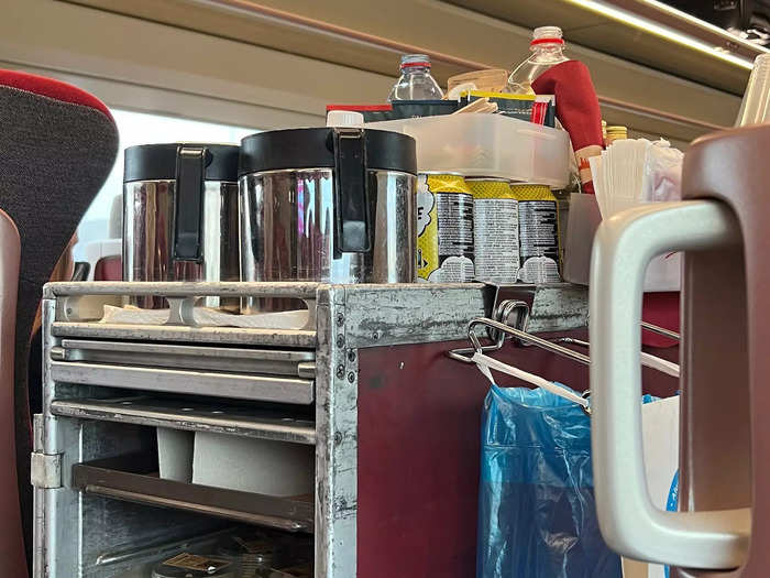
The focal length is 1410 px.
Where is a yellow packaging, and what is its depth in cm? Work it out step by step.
Pixel: (443, 229)
Edge pixels: (441, 173), (447, 282)
Span in pixels = √((447 - 441)² + (282 - 173)²) = 109 px
Real span ≈ 11.7 cm
Distance = focal length × real span / span in pixels = 1410 × 11.7 / 109 = 151.3 cm
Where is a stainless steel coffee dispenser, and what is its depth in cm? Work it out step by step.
Pixel: (327, 207)
Edge pixels: (241, 205), (413, 207)
Span in pixels = √((413 - 241)² + (207 - 205)²) = 172 px
Real span ≈ 16.6 cm
Distance = focal length × real span / span in pixels = 1410 × 16.6 / 172 = 136.1 cm
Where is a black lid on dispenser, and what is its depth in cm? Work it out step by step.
Pixel: (323, 151)
Edge pixels: (242, 151), (414, 149)
Span in pixels = √((414 - 242)² + (151 - 149)²) = 172 px
Real span ≈ 16.7 cm
Distance = focal length × real span / span in pixels = 1410 × 16.7 / 172 = 136.9 cm
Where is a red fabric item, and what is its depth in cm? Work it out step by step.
Pixel: (575, 111)
Edge pixels: (561, 63), (593, 192)
Span in pixels = √((593 - 561)² + (192 - 63)²) = 133 px
Real span ≈ 16.3 cm
Distance = focal length × real span / span in pixels = 1410 × 16.3 / 133 = 172.8 cm
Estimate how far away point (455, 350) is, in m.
1.39
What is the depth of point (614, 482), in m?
0.86
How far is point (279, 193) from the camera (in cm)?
136.4
